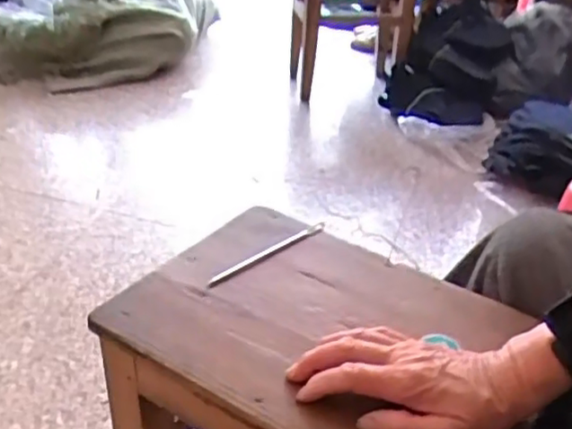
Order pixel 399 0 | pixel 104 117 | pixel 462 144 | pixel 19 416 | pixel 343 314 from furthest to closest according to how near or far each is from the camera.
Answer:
1. pixel 104 117
2. pixel 399 0
3. pixel 462 144
4. pixel 19 416
5. pixel 343 314

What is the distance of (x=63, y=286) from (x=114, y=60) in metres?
1.385

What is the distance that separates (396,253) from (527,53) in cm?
89.1

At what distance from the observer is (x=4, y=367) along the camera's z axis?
1.068m

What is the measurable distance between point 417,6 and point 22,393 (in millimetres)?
1491

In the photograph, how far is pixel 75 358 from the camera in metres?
1.071

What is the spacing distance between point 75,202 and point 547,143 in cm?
110.3

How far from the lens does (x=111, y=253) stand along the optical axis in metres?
1.342

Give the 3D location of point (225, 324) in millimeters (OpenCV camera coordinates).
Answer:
(-48, 88, 536)

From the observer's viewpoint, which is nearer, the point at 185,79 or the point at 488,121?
the point at 488,121

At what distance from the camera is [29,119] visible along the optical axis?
2009mm

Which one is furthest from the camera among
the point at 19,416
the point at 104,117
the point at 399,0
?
the point at 104,117

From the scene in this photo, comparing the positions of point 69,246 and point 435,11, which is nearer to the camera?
point 69,246

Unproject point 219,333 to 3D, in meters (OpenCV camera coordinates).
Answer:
(-0.052, 0.094, 0.526)

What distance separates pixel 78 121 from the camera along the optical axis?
205.7cm

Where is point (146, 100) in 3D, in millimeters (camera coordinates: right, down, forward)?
(-453, -370, 2187)

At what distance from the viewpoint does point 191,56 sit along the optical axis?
2.368 metres

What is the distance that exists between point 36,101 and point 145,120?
35.6cm

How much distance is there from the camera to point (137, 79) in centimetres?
233.7

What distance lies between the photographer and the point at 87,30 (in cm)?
245.0

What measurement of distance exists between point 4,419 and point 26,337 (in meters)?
0.183

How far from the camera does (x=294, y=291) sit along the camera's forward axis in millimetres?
578

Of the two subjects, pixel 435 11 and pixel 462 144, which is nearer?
pixel 462 144
